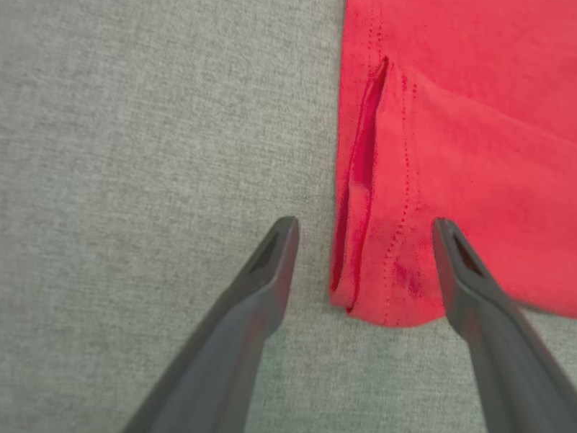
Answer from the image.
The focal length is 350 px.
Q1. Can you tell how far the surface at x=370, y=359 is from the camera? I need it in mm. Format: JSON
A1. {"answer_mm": 134}

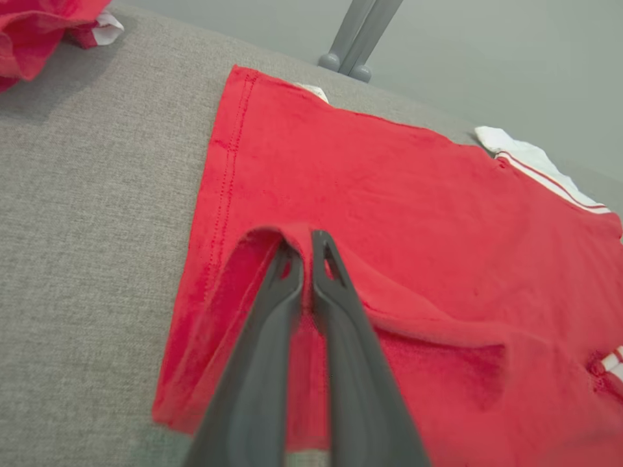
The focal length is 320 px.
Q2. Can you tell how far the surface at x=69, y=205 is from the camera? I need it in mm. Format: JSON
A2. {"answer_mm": 141}

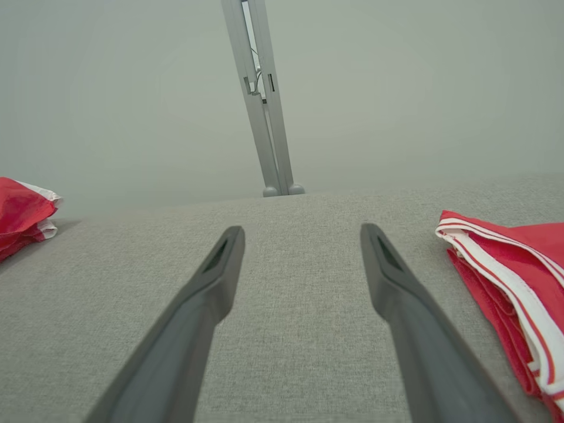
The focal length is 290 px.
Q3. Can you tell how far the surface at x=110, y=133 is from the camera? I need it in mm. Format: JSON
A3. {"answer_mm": 726}

